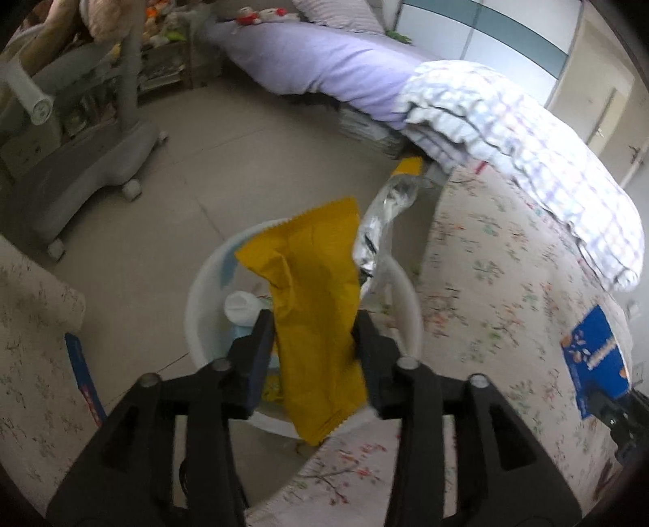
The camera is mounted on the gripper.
Q: does the camera sit more than 0.33 m from pixel (371, 68)
A. Yes
B. No
A: A
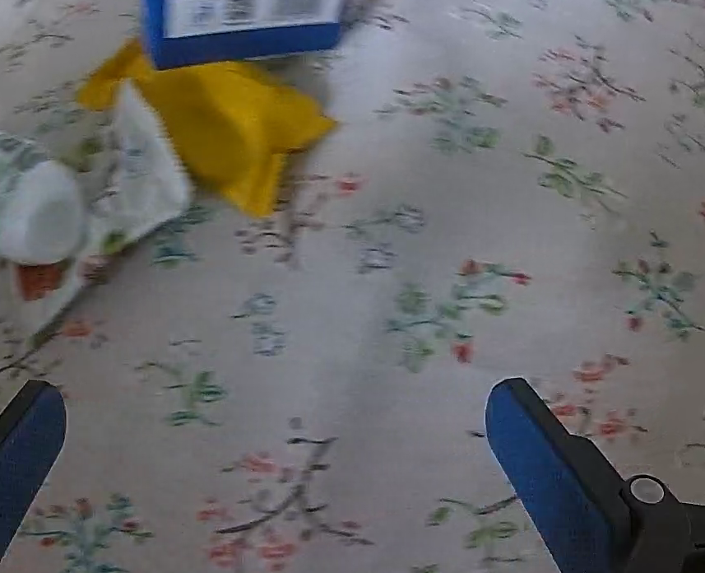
Q: does the camera sit more than 0.11 m from pixel (59, 44)
A. No
B. Yes
A: B
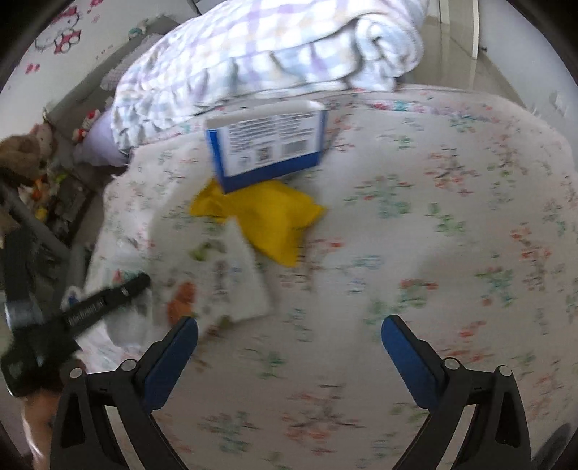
Q: does the camera sit more than 0.08 m from pixel (417, 222)
A. No
B. Yes
A: B
